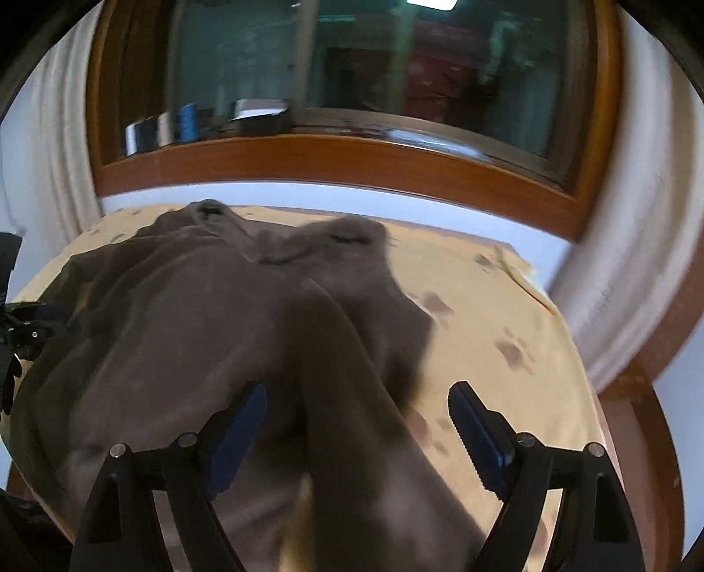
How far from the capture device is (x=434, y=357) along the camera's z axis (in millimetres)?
251

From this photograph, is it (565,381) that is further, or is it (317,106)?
(317,106)

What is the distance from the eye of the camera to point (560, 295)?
0.589 metres

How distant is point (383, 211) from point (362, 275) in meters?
0.293

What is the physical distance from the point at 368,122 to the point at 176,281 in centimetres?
50.9

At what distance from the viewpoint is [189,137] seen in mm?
489

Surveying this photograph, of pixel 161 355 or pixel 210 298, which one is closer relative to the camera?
pixel 161 355

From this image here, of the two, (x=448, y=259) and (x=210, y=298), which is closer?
(x=210, y=298)

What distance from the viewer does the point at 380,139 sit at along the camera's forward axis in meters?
0.468

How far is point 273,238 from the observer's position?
36.0 centimetres

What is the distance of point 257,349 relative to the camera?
22.9 cm

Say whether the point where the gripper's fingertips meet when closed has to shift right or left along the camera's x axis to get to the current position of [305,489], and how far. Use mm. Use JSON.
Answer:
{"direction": "left", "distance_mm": 34}

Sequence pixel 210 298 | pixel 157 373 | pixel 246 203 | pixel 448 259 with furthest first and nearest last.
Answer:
1. pixel 246 203
2. pixel 448 259
3. pixel 210 298
4. pixel 157 373

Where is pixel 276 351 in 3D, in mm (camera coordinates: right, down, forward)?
(-69, 42, 228)

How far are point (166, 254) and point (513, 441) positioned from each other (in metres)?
0.444

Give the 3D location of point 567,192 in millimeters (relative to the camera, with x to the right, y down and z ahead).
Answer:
(493, -259, 448)

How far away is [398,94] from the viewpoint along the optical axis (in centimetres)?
48.5

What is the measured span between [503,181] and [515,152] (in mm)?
130

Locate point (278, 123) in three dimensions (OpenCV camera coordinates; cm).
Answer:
(-16.0, -37.1, 45.6)

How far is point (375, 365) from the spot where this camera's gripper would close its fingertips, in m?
0.100

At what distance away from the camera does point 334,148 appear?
48.4 cm

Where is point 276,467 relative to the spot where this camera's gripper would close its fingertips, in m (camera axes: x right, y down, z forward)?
(-0.053, 0.072, 0.021)

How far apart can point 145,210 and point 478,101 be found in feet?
2.813

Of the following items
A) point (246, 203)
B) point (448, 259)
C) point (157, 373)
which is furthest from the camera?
point (246, 203)

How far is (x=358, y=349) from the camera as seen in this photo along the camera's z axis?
21.8cm

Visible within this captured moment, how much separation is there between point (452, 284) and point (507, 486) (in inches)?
12.58

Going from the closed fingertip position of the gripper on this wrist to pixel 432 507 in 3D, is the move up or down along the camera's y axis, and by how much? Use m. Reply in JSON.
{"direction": "down", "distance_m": 0.100}
